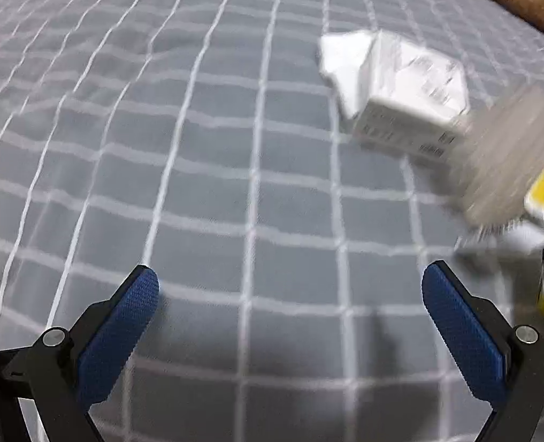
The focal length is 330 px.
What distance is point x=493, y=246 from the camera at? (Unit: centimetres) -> 17.3
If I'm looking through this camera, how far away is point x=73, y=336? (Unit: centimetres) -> 7.3
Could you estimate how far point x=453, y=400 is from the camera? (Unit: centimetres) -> 13.0
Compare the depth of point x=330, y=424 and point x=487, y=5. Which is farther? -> point x=487, y=5
